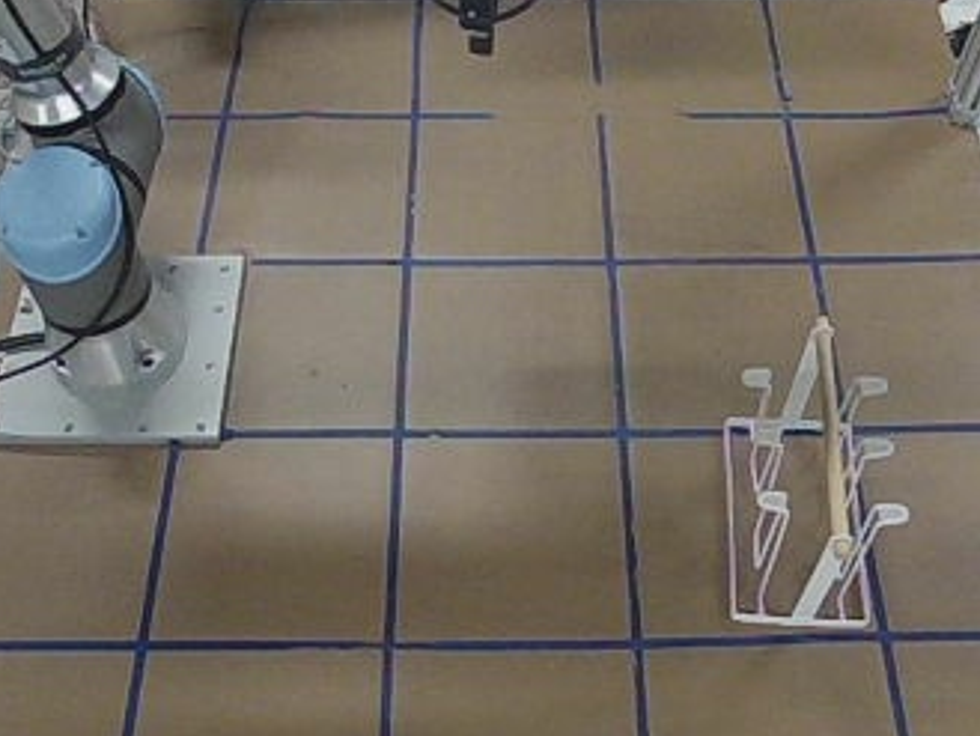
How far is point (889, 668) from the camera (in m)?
1.045
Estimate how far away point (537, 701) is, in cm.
103.5
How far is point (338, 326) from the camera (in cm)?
125.7
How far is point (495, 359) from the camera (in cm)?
122.8
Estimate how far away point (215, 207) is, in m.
1.342
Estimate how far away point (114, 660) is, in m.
1.057
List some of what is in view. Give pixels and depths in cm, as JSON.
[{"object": "white wire cup rack", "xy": [799, 528], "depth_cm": 111.8}]
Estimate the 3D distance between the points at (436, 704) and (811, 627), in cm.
36.9
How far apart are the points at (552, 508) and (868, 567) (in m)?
0.320
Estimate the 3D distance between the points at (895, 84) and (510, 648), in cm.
93.3
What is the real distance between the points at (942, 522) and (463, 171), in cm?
70.5
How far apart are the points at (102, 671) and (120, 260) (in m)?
0.399
